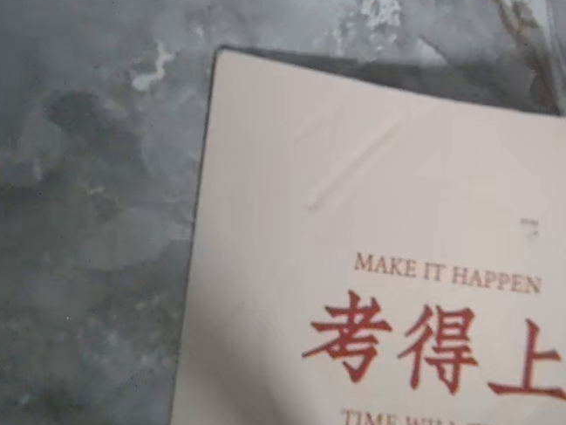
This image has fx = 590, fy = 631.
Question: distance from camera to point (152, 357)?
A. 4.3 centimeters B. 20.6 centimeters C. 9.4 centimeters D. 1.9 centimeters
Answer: C

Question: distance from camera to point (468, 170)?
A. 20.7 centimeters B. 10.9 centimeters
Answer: B

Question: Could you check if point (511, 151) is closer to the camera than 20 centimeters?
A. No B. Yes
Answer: B

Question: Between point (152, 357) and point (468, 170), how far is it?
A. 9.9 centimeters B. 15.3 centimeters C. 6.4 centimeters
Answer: C

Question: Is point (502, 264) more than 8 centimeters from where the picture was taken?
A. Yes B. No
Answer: A

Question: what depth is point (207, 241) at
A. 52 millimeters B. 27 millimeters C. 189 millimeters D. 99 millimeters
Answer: D

